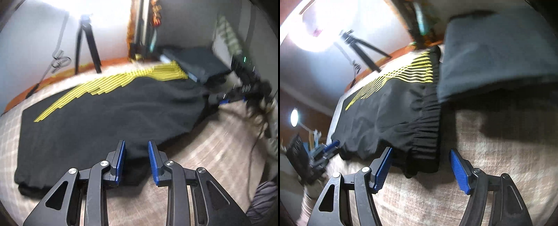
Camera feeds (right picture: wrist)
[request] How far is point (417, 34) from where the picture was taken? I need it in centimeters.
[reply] roughly 20.4cm
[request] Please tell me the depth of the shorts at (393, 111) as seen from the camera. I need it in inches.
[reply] roughly 6.9in
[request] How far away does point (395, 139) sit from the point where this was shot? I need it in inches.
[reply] roughly 5.3in
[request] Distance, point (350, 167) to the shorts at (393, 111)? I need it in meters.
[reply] roughly 0.201m
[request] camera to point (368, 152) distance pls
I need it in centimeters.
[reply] roughly 17.2cm
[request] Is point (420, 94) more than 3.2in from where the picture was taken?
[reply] yes
